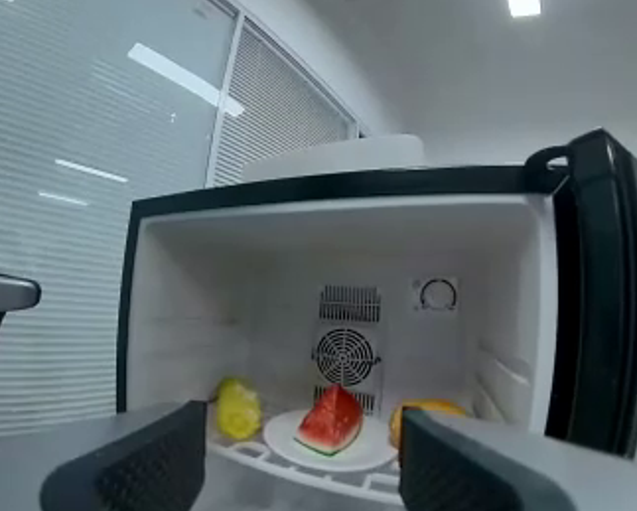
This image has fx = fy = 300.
pixel (533, 28) farther than pixel (176, 498) by	1725 millimeters.
range to the yellow fruit at (239, 409)	290 millimeters.
pixel (472, 440) depth (from camera)	60 millimeters.
camera-to-pixel (411, 60) distance	2435 millimeters.
